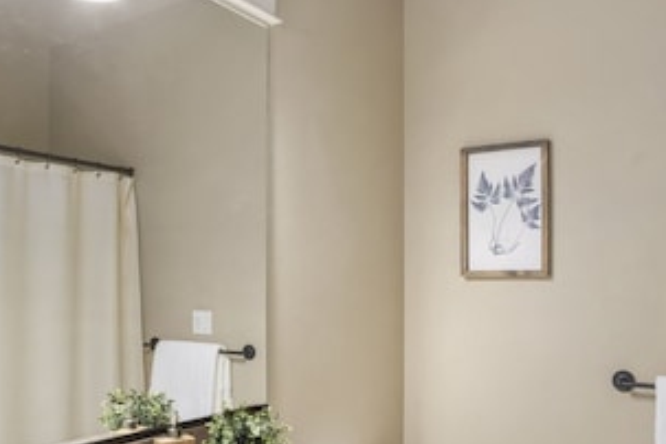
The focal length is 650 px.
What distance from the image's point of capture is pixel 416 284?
2.38 metres

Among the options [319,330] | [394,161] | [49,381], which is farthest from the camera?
[394,161]

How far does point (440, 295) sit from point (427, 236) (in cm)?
22

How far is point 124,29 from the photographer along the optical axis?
61.1 inches

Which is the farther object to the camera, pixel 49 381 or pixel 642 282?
pixel 642 282

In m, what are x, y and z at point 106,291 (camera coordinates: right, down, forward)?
(-0.50, 0.16, 1.44)

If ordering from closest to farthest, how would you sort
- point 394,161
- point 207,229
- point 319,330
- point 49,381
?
point 49,381 → point 207,229 → point 319,330 → point 394,161

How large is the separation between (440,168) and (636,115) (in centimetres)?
65

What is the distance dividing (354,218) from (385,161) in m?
0.29

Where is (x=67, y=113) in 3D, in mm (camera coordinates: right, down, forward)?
(-564, -225, 1415)

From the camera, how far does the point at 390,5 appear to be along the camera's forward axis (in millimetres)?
2421

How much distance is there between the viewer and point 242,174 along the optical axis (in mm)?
1791

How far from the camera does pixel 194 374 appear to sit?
1603mm

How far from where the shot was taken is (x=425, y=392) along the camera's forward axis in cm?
233

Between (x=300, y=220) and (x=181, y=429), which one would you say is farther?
(x=300, y=220)

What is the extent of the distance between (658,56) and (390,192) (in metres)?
0.94

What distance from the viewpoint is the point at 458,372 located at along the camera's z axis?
2.26 meters

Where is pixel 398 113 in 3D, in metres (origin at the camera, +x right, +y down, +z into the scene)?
(0.24, -0.39, 2.43)

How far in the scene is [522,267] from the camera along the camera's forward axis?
7.07ft

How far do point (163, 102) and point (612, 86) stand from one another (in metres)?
1.37

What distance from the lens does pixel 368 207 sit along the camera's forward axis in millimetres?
2229

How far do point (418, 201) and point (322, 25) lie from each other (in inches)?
28.0
